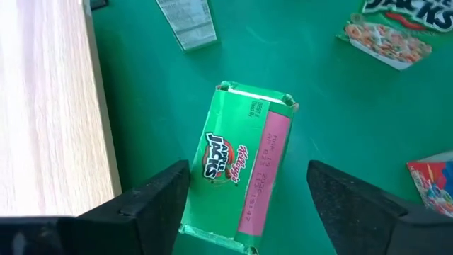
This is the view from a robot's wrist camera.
To be in line with the green cereal box seen at x=241, y=149, the fingertips should slide 0.4 cm left.
The TCP, moving up or down in the tool frame to center on the green cereal box seen at x=241, y=149, needs to go 1.1 cm up.
The green cereal box seen at x=241, y=149 is at a depth of 10.4 cm.
